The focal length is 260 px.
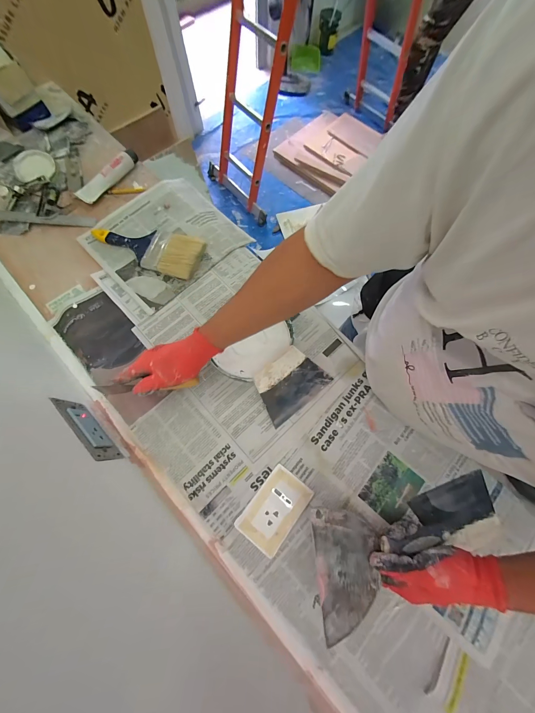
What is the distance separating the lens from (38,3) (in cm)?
68.2

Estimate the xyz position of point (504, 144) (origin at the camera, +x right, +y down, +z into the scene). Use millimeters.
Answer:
(126, -112, 140)

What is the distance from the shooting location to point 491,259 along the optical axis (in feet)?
0.588

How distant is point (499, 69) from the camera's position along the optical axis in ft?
0.425

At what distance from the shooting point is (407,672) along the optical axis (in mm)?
372

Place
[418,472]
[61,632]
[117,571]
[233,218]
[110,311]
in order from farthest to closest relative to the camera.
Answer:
1. [233,218]
2. [110,311]
3. [418,472]
4. [117,571]
5. [61,632]

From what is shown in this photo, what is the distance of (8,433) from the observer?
390 millimetres

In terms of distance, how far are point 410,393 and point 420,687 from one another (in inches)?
16.21

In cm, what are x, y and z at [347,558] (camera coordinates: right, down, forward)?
(10.8, 27.1, 35.4)

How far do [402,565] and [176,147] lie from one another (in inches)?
58.58

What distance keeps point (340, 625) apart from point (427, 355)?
34.7 cm

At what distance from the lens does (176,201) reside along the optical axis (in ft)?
2.072

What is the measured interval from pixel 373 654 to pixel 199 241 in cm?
77.0

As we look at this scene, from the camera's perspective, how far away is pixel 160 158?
1.081 m

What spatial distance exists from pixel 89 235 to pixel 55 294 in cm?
15.4

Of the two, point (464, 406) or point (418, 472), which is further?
point (418, 472)

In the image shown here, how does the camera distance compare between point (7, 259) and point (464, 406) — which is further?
point (7, 259)

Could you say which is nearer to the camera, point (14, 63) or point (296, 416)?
point (296, 416)

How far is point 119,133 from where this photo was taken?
101.5 centimetres

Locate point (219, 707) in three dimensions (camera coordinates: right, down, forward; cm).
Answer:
(-4.1, 30.3, 22.7)

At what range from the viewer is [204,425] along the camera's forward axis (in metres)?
0.476

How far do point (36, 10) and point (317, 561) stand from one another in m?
1.389

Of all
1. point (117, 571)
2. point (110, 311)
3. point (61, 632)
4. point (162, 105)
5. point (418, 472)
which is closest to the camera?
point (61, 632)
